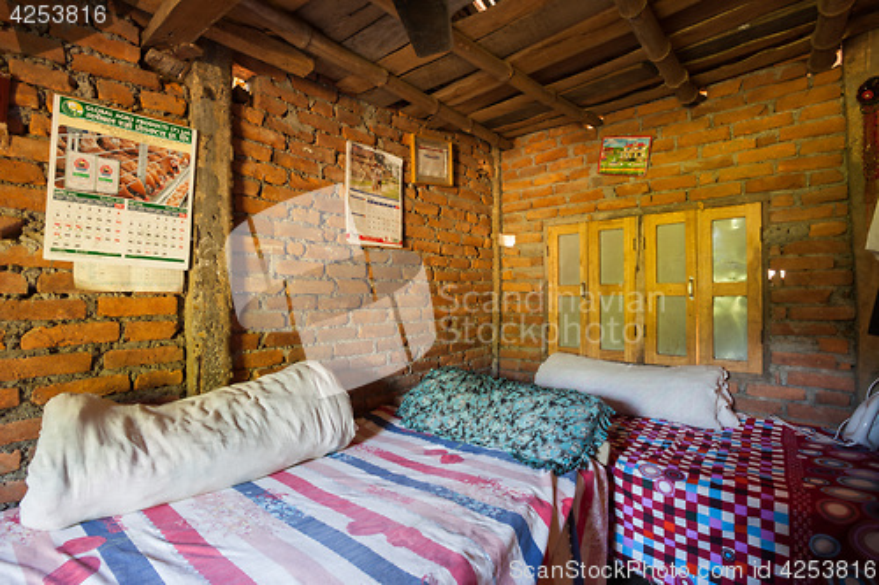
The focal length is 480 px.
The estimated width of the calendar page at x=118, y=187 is 1.4 ft.
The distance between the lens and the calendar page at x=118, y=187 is 4.2 ft.
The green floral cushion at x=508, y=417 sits 4.8 ft from the camera.
